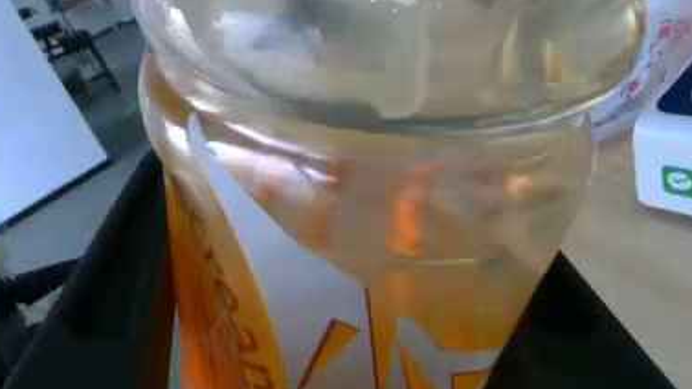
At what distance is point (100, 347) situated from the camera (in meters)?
0.074

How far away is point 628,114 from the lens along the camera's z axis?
0.446 metres

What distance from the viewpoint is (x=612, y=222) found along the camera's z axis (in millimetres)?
386

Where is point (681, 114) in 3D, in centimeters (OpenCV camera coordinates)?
(17.9, -4.3, 34.9)

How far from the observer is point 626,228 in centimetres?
37.9

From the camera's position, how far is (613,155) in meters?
0.438

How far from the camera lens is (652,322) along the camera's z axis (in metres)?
0.326

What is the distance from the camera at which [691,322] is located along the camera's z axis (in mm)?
318

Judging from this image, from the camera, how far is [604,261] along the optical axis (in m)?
0.365

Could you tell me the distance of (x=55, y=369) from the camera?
7.0 centimetres

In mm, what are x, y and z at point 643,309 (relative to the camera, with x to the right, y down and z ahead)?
(151, 59, 334)

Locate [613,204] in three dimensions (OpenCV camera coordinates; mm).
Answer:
(164, 6, 398)
